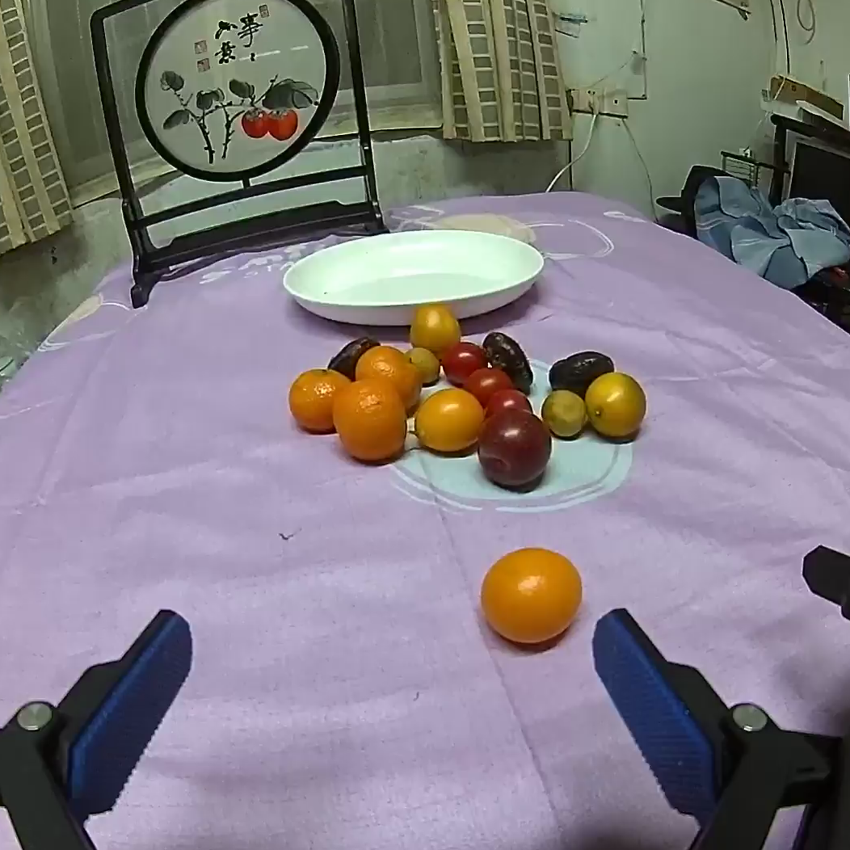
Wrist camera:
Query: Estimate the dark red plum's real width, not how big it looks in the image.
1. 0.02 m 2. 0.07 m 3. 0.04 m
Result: 3.
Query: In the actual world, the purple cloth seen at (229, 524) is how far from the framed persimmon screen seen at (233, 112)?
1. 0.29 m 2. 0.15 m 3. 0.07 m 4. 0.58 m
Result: 4.
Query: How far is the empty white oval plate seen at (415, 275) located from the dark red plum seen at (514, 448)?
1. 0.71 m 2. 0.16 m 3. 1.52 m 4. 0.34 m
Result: 4.
